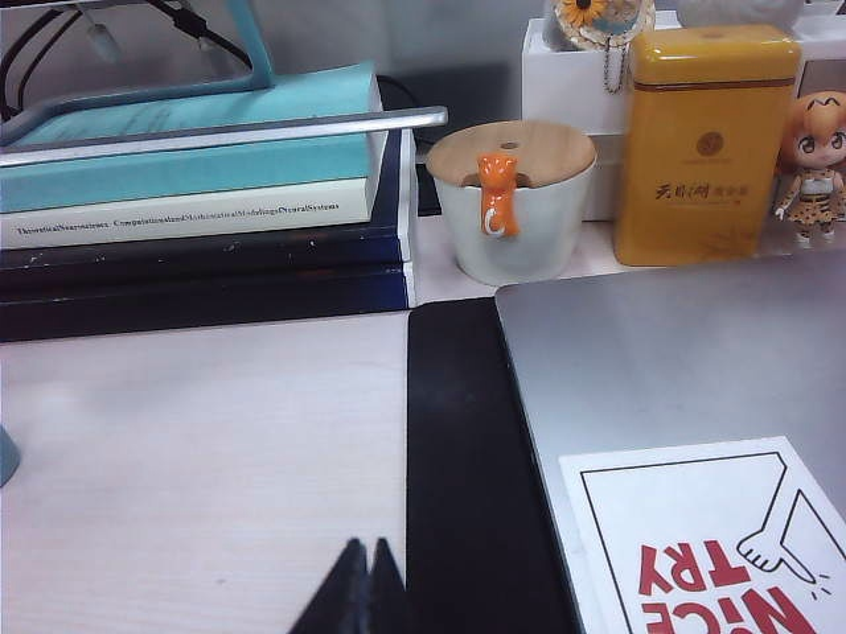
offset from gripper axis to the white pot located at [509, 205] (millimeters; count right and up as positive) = +48, -42
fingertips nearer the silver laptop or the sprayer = silver laptop
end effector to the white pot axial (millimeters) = 260
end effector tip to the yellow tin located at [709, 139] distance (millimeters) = 317
